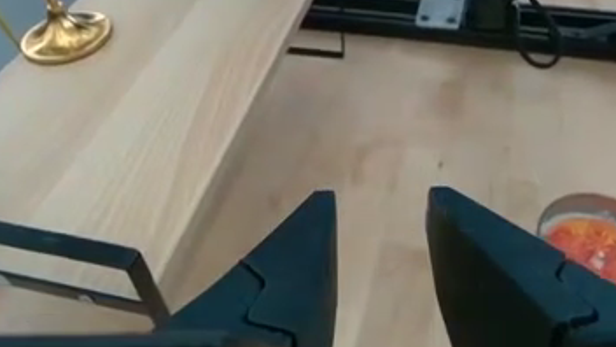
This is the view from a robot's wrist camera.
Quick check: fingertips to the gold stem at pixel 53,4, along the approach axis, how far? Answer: About 12.7 in.
